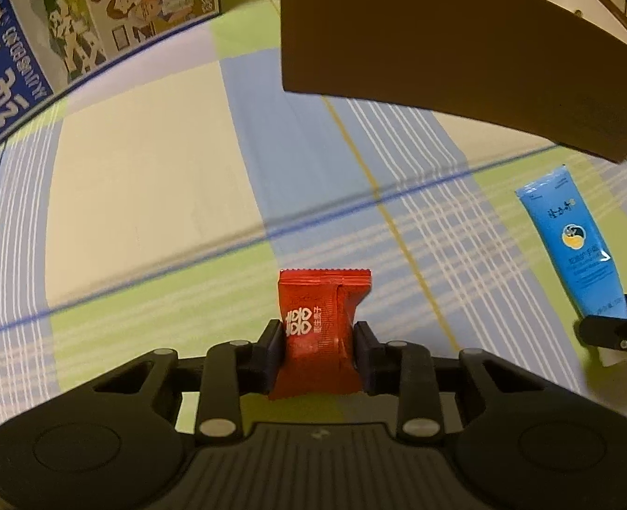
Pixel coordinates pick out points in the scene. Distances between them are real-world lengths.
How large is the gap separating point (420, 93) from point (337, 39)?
0.245ft

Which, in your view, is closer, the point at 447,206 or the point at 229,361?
the point at 229,361

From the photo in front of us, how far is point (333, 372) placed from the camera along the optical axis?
0.461 ft

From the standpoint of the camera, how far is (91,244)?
0.603 ft

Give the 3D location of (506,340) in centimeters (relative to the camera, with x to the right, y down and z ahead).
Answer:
(11.0, 5.0, 17.3)

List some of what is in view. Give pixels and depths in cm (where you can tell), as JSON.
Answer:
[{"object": "counter", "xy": [142, 181], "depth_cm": 20.3}, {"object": "milk carton", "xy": [26, 32]}, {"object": "red candy packet", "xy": [322, 321], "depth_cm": 14.8}]

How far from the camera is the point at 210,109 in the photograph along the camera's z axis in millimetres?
230

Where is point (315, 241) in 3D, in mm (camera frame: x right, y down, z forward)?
(1, -8, 194)

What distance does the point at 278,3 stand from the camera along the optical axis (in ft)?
0.993

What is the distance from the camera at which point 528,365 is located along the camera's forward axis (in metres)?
0.166

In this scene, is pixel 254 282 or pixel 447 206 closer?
pixel 254 282

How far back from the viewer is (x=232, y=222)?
19.5 centimetres

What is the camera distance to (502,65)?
187mm

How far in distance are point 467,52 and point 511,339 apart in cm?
18.3

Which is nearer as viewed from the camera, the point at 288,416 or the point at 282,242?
the point at 288,416

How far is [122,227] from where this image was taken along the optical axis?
0.624 ft

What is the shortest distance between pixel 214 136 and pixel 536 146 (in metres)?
0.256

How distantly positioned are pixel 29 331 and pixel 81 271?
0.055 metres
